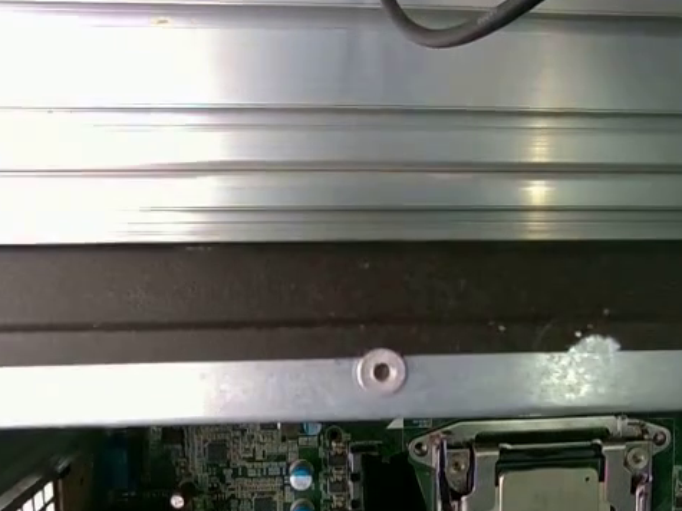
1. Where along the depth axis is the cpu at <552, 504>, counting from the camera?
roughly 20.6cm
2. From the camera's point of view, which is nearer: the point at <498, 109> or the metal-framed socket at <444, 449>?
the metal-framed socket at <444, 449>
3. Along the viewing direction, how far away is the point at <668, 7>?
roughly 23.5cm
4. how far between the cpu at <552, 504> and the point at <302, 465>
roughly 9.5cm
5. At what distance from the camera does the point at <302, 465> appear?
roughly 20.5cm
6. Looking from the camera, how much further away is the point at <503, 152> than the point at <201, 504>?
roughly 4.4cm
